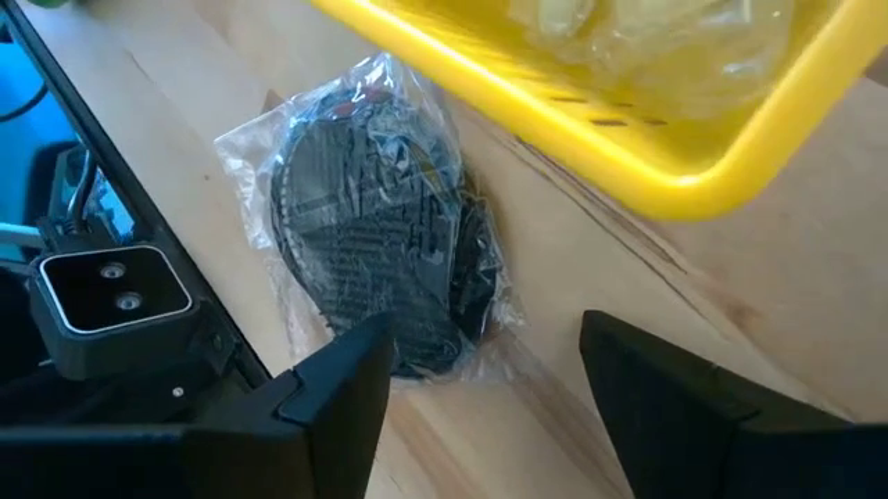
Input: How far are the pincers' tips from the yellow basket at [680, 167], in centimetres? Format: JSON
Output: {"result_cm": 6.7}
